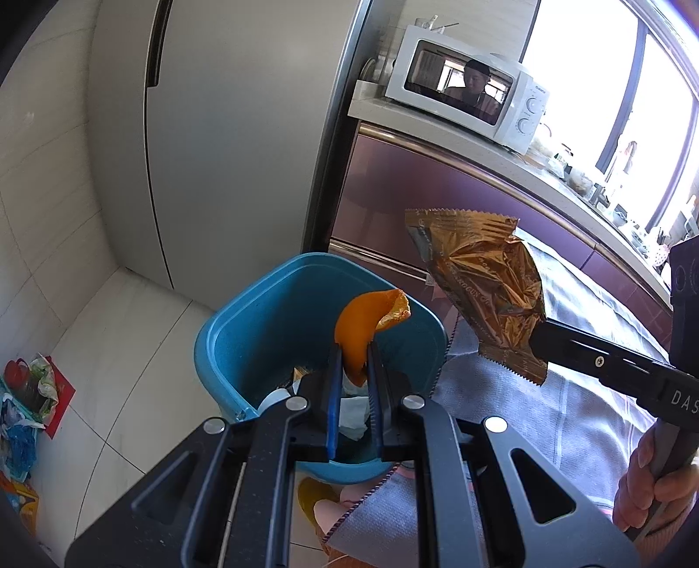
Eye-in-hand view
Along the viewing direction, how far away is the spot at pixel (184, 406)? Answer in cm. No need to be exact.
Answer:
67
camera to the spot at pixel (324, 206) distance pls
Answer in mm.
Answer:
660
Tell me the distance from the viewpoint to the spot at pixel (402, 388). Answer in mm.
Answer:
88
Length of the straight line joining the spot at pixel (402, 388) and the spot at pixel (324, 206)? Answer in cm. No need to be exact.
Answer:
62
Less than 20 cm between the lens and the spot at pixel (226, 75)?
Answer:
no
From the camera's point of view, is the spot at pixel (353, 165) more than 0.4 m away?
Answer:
yes
